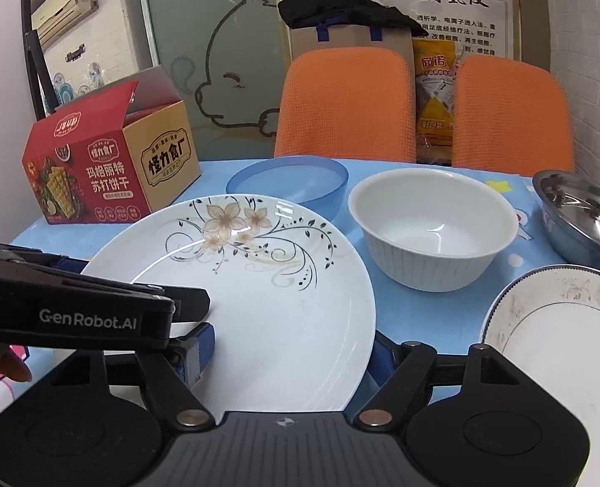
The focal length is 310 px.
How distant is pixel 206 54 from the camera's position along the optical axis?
1.251 meters

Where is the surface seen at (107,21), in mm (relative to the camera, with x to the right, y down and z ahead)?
(-1098, -1315, 1207)

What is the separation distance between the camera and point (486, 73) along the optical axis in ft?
1.999

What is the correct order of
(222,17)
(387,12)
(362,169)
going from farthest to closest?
(222,17)
(387,12)
(362,169)

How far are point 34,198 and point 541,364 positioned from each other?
2.790ft

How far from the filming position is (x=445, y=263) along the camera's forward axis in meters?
0.153

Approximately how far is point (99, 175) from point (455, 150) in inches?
29.66

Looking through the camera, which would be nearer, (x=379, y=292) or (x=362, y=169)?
(x=379, y=292)

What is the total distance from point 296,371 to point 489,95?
81.6 centimetres

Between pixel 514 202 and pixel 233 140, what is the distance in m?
1.441

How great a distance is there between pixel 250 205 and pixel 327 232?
6.7 centimetres

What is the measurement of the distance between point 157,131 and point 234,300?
0.245m

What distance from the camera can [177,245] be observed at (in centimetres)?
20.7

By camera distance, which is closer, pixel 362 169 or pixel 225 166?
pixel 362 169

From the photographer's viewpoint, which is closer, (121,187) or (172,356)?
(172,356)

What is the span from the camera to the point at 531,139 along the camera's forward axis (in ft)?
1.994

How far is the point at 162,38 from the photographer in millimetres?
1240

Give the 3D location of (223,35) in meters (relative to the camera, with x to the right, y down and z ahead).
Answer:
(-0.342, -0.962, 1.177)

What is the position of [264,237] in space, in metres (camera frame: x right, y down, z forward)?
(-0.023, -0.004, 0.204)

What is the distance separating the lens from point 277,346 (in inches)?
5.54

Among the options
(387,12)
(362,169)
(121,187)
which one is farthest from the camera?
(387,12)

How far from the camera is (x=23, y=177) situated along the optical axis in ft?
1.560

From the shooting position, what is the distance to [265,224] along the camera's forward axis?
0.205 m
